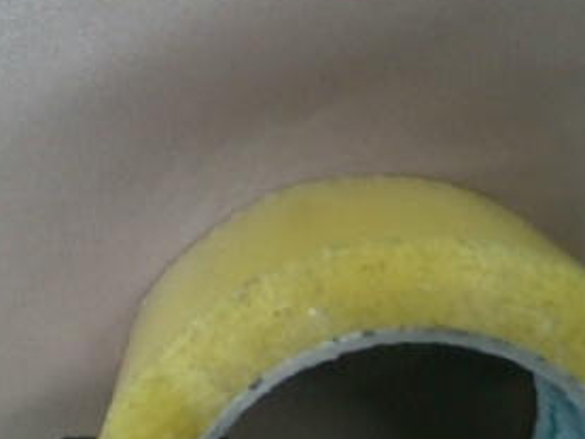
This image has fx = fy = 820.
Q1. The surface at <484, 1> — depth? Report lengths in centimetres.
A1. Approximately 16.6 centimetres.

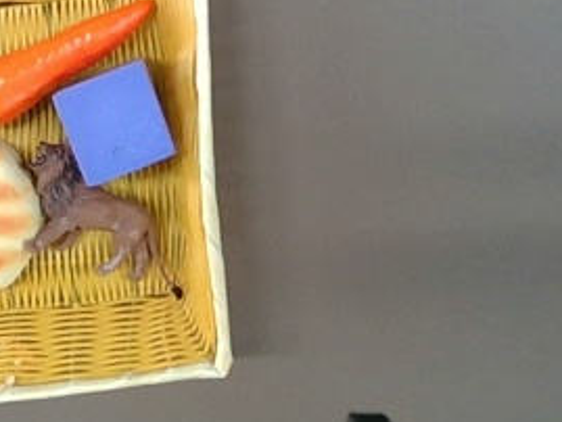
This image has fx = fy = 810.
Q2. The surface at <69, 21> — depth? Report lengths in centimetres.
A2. Approximately 52.2 centimetres.

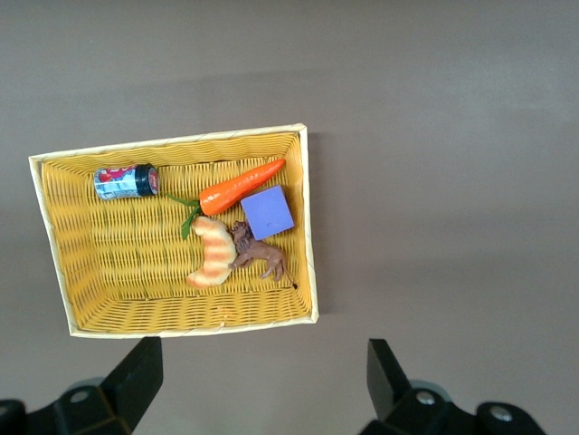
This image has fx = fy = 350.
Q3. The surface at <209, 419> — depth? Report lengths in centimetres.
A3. Approximately 63.4 centimetres.

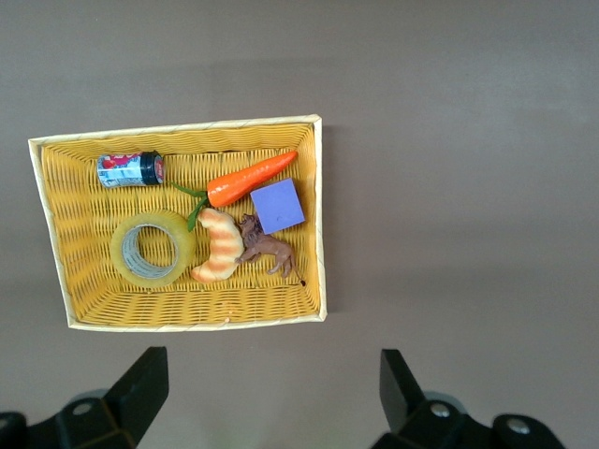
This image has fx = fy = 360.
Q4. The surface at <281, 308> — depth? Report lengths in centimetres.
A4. Approximately 54.6 centimetres.

